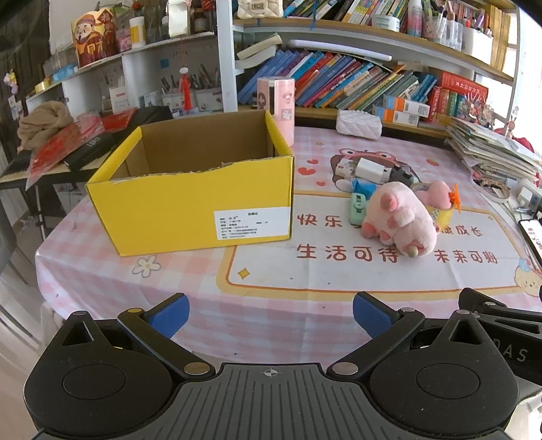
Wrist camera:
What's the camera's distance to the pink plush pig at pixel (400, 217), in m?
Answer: 0.27 m.
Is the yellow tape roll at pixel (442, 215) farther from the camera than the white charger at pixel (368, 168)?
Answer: No.
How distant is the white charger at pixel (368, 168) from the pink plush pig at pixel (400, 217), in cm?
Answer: 19 cm.
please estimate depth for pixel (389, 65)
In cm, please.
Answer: 61 cm.
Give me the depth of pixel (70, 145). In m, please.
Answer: 0.59 m.
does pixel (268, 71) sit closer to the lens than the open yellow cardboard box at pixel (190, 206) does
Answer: No.
